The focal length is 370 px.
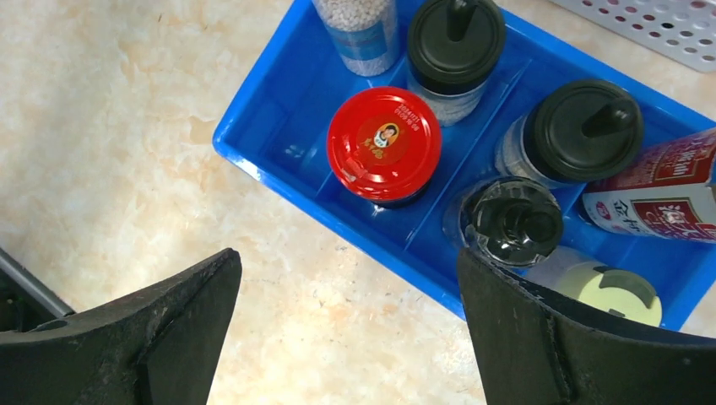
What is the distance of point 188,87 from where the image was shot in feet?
1.255

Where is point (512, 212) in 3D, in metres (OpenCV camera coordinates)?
(0.086, 0.004, 0.204)

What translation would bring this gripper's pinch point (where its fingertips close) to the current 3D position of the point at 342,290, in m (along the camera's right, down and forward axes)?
(-0.011, 0.062, 0.204)

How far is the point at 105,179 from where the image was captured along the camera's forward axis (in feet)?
1.292

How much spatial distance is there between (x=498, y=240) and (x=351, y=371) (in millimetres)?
210

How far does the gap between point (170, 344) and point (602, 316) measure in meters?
0.103

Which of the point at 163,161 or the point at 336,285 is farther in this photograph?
the point at 163,161

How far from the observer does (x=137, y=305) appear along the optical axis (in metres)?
0.086

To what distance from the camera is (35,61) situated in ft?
1.348

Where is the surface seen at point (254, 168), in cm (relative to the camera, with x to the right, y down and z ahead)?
(-7.9, -2.8, 27.9)

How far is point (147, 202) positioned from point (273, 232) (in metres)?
0.144

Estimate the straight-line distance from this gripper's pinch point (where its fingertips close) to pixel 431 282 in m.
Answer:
0.126

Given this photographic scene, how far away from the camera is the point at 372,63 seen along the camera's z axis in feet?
1.045

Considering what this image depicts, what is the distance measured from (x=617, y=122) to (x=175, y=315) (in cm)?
21.2

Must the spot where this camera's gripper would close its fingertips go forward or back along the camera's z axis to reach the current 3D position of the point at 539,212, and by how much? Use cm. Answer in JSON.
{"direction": "forward", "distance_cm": 4.0}

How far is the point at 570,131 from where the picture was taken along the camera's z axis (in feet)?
0.715

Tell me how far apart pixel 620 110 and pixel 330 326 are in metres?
0.286

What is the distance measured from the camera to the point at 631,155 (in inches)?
8.41

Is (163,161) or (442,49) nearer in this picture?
(442,49)

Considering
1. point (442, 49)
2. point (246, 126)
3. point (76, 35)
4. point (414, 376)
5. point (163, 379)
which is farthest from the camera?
point (76, 35)

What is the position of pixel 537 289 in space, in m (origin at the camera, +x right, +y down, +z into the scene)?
(0.049, 0.023, 0.100)

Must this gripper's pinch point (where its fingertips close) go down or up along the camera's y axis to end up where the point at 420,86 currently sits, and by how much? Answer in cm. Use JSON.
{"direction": "up", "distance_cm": 10.5}

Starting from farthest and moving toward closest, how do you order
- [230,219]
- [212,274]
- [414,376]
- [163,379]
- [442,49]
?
[230,219] > [414,376] > [442,49] > [212,274] > [163,379]

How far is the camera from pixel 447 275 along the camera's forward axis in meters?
0.334

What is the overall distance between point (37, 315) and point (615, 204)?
558 mm

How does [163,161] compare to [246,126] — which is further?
[163,161]

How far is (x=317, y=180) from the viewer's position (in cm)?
35.4
